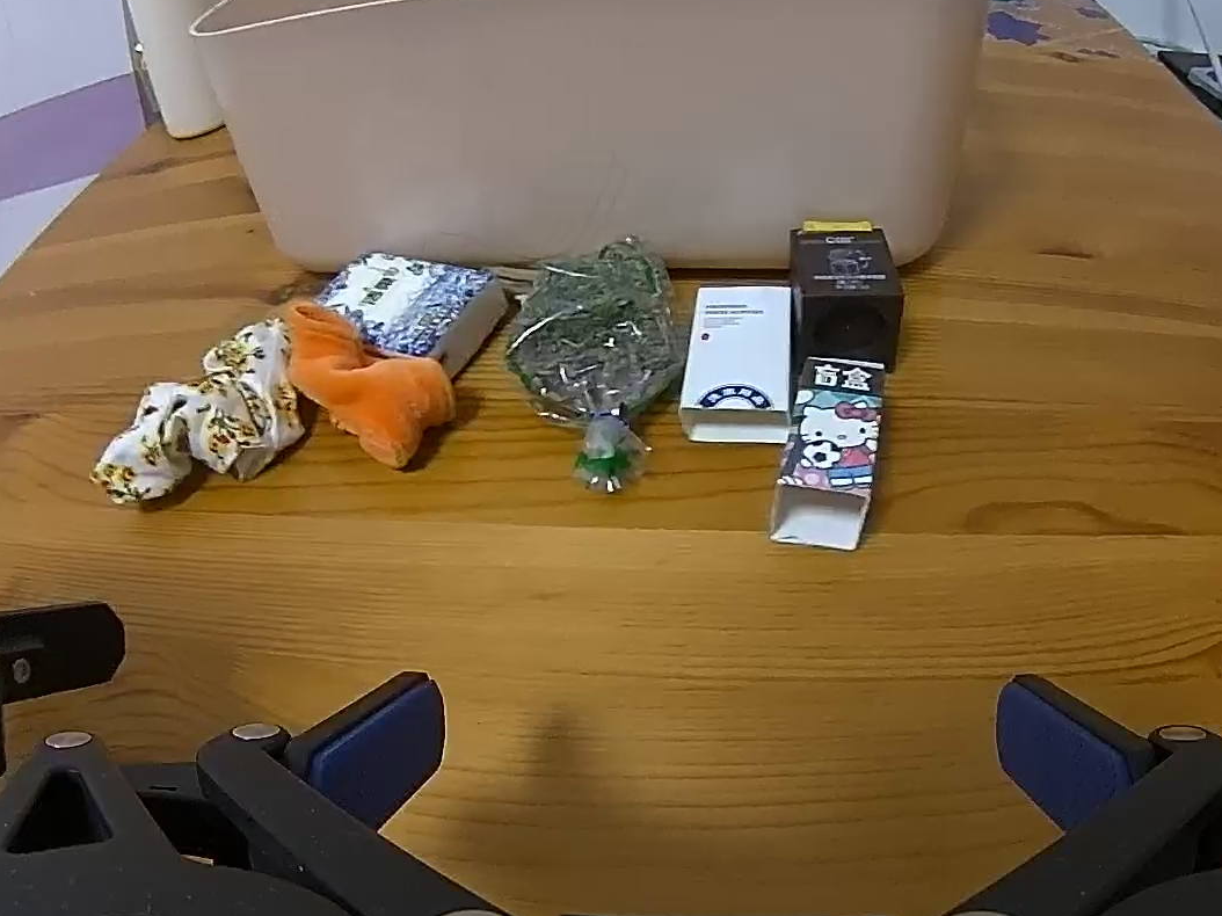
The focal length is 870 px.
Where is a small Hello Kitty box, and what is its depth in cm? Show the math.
Location: (824, 480)
Edge pixels: (786, 446), (875, 459)
Size in pixels = sqrt((875 - 786)^2 + (459 - 446)^2) = 90 px
Actual size ≈ 2.4 cm
Depth = focal length * actual size / size in pixels = 870 * 2.4 / 90 = 23.2 cm
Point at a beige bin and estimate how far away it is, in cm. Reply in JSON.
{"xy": [714, 67], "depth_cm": 24.5}
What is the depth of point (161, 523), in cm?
24.3
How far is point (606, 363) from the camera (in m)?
0.26
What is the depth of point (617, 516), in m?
0.24
